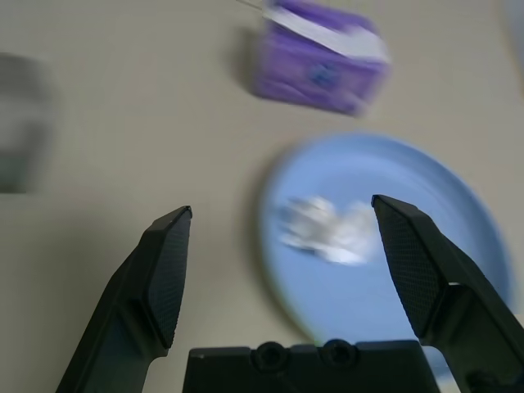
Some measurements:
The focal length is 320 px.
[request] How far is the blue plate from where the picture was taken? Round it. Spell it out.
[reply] twenty-four centimetres
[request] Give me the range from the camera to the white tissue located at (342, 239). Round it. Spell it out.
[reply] twenty-five centimetres
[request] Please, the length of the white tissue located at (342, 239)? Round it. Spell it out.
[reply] eight centimetres
